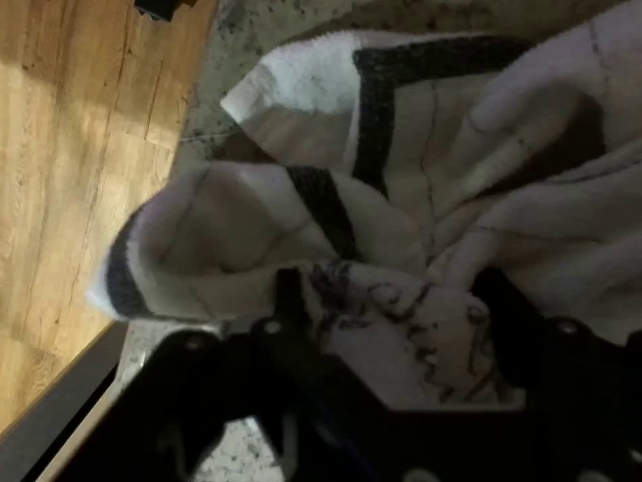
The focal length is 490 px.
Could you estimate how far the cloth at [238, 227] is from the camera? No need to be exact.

157 millimeters, roughly.

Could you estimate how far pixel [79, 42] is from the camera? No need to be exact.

1014 millimeters, roughly.

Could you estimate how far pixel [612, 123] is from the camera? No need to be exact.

139 millimeters, roughly.

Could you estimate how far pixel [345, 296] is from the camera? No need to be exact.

144 millimeters, roughly.

